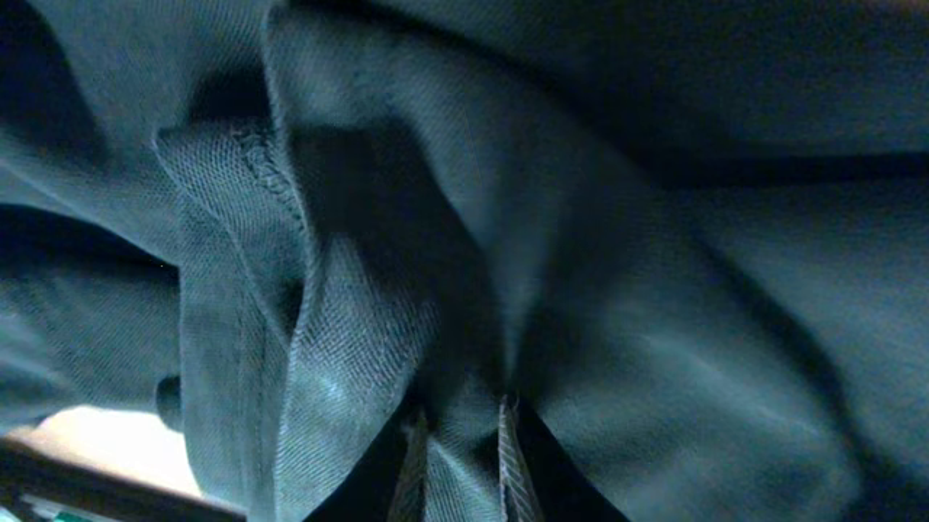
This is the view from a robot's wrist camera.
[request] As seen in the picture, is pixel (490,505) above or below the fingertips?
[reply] In the picture, pixel (490,505) is below the fingertips.
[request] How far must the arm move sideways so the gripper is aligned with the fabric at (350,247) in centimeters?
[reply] Roughly 2.2 cm left for the fabric at (350,247).
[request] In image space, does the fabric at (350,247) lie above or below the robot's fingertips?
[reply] The fabric at (350,247) appears above the robot's fingertips in the image.
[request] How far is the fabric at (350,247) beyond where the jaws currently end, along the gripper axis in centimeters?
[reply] 1.5 cm ahead.
